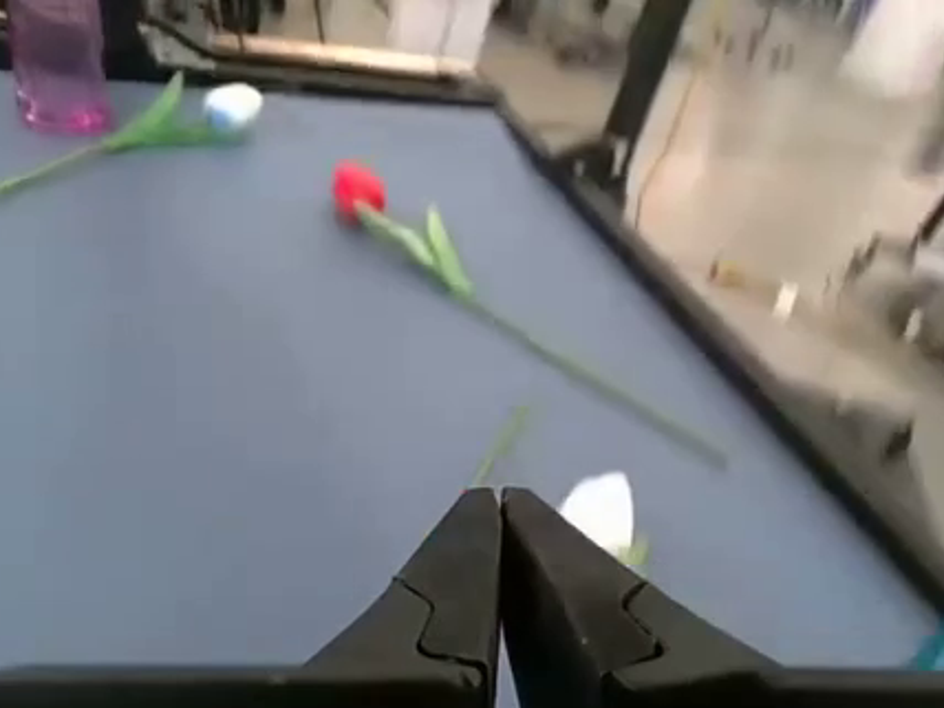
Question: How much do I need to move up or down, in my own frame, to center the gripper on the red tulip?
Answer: up by 0.8 inches

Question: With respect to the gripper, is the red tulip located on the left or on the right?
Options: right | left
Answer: left

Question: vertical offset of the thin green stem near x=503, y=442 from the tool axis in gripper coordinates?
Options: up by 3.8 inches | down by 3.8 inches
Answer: down by 3.8 inches

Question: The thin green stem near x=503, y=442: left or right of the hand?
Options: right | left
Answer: right

